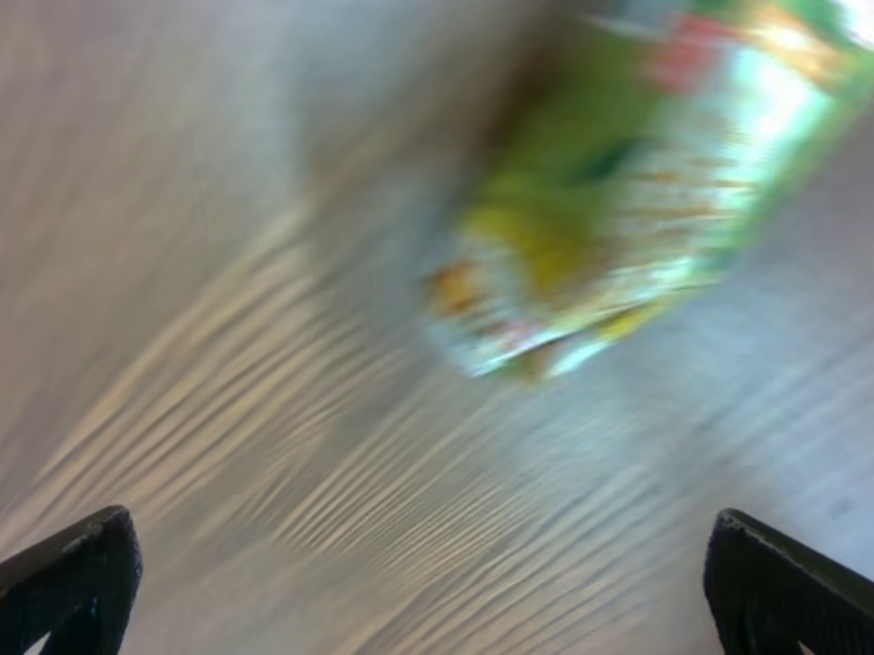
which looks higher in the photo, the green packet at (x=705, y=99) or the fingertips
the green packet at (x=705, y=99)
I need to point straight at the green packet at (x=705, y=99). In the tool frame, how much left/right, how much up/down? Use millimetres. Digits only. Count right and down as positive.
[61, -63]
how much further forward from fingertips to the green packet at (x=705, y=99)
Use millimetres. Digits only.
64
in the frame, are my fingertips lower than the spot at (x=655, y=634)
no
